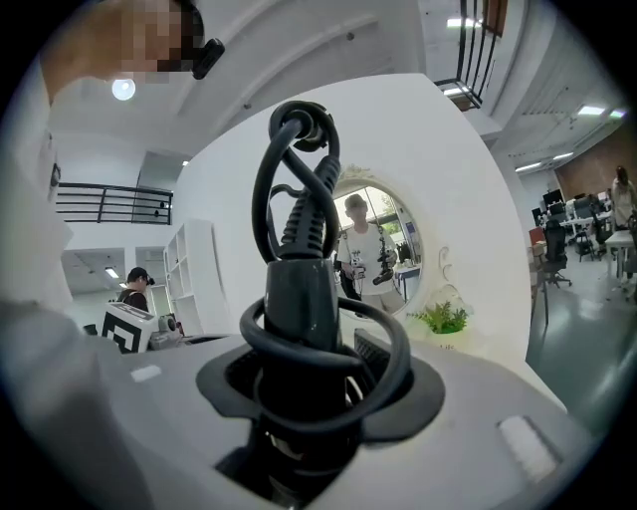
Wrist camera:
I need to know which of pixel x=313, y=206 and pixel x=358, y=248 is farther from the camera.

pixel x=358, y=248

Let me know how far beyond pixel x=416, y=160 pixel x=233, y=306 sits along the viewing direction. Measure in millimetres. Leave out the unit.

662

Pixel x=221, y=168 is how far from the camera? Measure in millimetres. Leave out the unit.

1188

